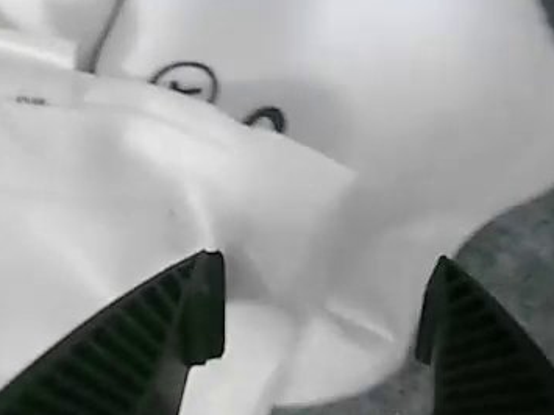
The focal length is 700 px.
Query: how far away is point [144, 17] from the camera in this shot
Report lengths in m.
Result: 0.125 m
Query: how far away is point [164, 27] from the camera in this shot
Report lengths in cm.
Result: 12.6 cm
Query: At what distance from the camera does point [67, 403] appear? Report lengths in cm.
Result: 9.4 cm
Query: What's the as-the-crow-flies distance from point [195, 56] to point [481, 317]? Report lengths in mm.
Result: 67 mm
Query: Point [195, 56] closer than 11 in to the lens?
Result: Yes
